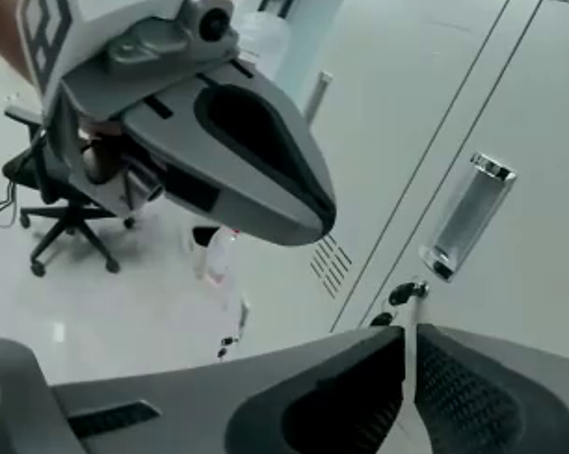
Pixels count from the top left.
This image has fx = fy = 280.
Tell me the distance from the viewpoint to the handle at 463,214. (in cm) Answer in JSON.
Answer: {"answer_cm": 19.7}
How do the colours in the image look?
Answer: The colours look muted, with a slight green tint.
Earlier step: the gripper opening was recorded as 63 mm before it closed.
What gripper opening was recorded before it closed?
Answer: 63 mm
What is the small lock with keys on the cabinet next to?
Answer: A recessed cabinet handle
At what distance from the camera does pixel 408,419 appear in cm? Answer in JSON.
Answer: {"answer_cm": 25.7}
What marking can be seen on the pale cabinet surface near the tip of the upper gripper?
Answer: A group of dark parallel slots
